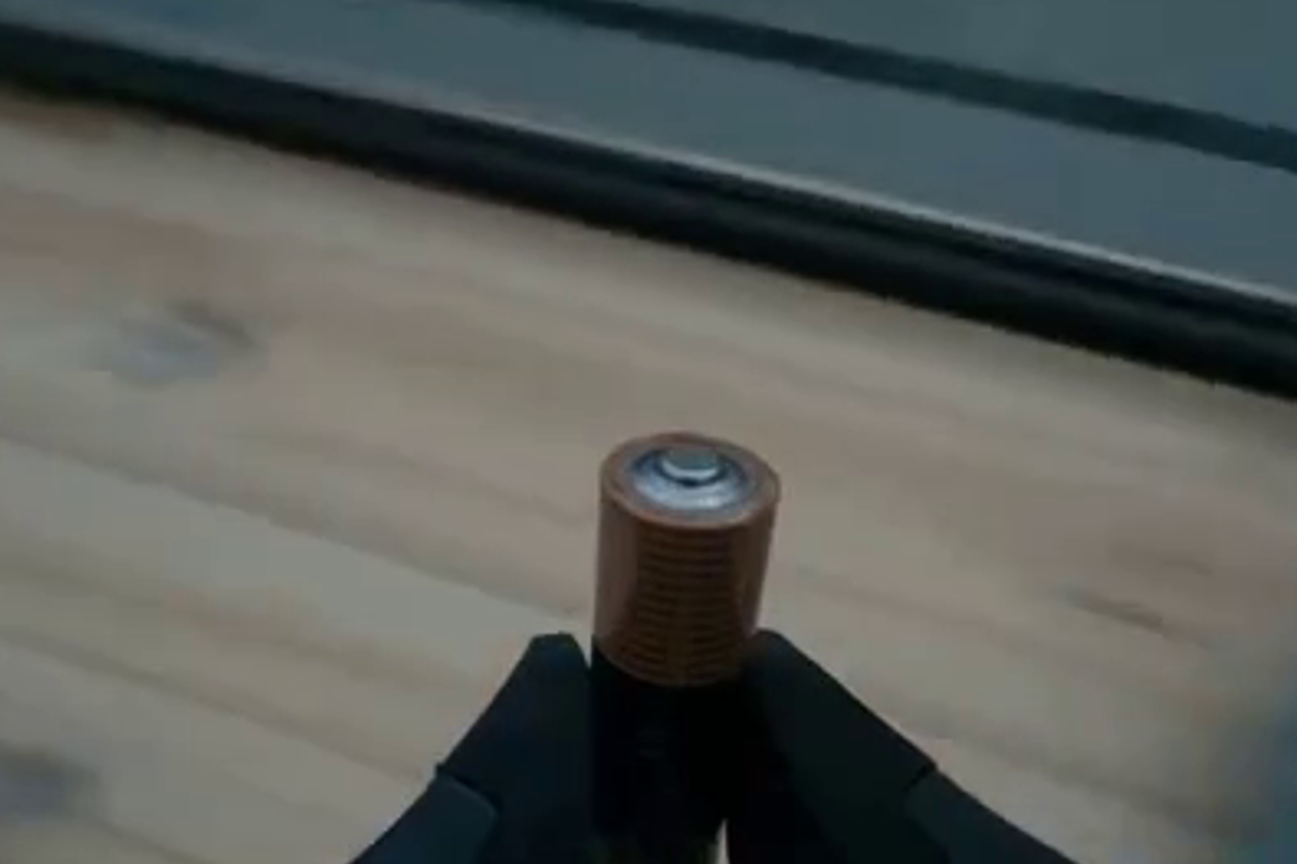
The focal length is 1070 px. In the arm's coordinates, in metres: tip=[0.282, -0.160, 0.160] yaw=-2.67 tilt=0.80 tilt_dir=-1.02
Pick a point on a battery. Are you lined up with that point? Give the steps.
Battery: at (687, 556)
Spot straight below the gripper: (644, 676)
Gap right in the picture ≈ 0.004 m
Gap up in the picture ≈ 0.001 m
Picture right, in the arm's axes = (cos(yaw), sin(yaw)) = (cos(-2.67), sin(-2.67)) = (-0.891, -0.454)
Picture up, in the arm's axes = (-sin(yaw), cos(yaw)) = (0.454, -0.891)
Move = gap right · picture right + gap up · picture up = 0.004 · (-0.891, -0.454) + 0.001 · (0.454, -0.891) = (-0.003, -0.003) m
Goal = tip + move = (0.282, -0.160) + (-0.003, -0.003) = (0.279, -0.163) m
Distance to move = √((-0.003)² + (-0.003)²) = 0.004 m
Lined up (within 0.02 m)? 0.004 < 0.02, so yes
